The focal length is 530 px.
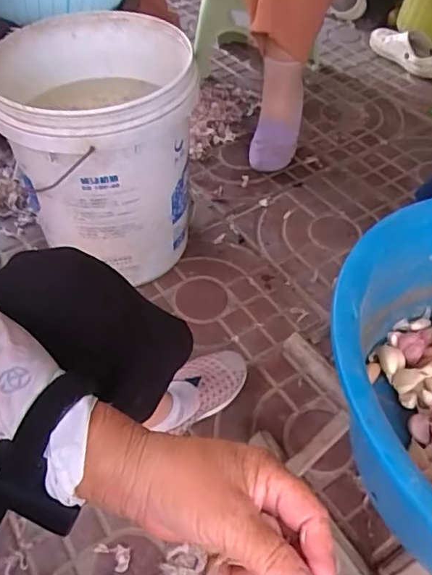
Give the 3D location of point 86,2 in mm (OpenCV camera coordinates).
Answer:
(-213, -471, 844)

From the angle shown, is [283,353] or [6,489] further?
[283,353]

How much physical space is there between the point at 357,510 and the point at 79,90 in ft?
2.512

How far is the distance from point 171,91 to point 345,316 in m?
0.438

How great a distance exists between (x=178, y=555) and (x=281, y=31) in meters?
0.914

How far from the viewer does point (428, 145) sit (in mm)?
1189

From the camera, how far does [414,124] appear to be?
1.220m

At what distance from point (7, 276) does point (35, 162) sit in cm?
34.8

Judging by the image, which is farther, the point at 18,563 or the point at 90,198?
the point at 90,198

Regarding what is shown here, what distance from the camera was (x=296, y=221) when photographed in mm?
1047

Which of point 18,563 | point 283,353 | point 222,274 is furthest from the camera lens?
point 222,274

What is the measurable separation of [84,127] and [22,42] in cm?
25.1

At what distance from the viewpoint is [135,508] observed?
28.8cm

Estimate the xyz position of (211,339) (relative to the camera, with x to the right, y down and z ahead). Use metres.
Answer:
(-0.008, 0.085, 0.869)

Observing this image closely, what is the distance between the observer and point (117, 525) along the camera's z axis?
0.686 meters

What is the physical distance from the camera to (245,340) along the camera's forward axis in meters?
0.873

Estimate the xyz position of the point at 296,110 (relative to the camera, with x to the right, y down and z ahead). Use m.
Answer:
(0.162, -0.359, 1.063)

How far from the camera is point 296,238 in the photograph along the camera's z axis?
1015 millimetres

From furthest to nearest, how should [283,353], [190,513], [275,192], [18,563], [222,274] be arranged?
1. [275,192]
2. [222,274]
3. [283,353]
4. [18,563]
5. [190,513]

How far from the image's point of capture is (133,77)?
2.799ft

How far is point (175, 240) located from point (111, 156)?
0.835ft

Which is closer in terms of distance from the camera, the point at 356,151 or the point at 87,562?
the point at 87,562

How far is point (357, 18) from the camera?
147.3 cm
